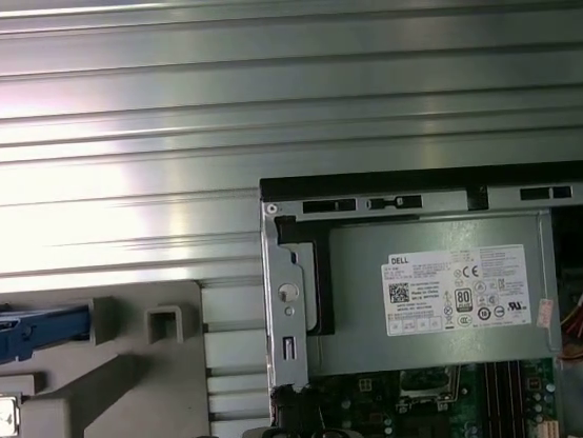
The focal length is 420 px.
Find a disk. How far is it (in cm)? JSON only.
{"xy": [27, 329], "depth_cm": 24.2}
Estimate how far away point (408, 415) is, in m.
0.351
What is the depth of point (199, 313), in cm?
36.5
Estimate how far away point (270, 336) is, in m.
0.203
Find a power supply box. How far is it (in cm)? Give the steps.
Location: (427, 316)
Edges: (332, 299), (554, 281)
Size in the image = sqrt((554 - 332)^2 + (299 - 281)^2) = 223 px
Physical size ≈ 11.8 cm
Distance from the camera = focal length * physical size / size in the image = 420 * 11.8 / 223 = 22.2 cm
